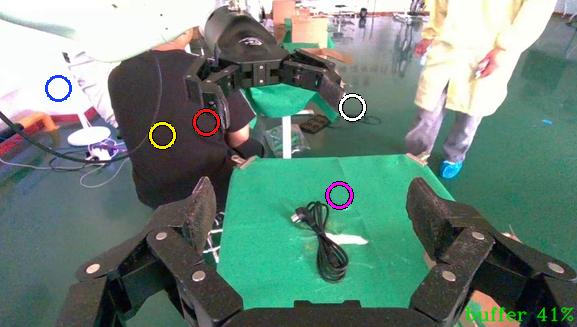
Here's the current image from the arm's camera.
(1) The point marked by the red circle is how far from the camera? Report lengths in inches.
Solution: About 39 in.
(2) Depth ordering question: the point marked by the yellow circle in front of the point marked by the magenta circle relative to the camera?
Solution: No.
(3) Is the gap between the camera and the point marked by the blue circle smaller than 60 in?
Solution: No.
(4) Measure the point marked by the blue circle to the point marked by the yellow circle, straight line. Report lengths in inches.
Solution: About 98 in.
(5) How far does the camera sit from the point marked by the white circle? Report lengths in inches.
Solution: About 122 in.
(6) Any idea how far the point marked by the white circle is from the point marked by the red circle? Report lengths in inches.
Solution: About 93 in.
